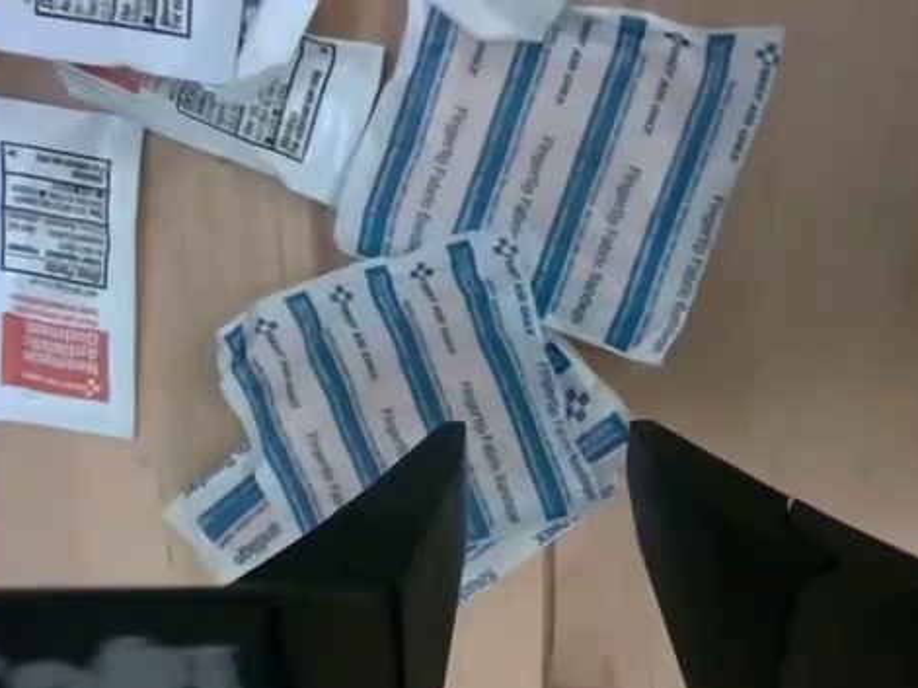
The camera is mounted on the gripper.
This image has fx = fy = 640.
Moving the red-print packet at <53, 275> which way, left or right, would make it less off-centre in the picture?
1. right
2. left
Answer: 1
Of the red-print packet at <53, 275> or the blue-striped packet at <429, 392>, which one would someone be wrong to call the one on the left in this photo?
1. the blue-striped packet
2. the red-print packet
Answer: 1
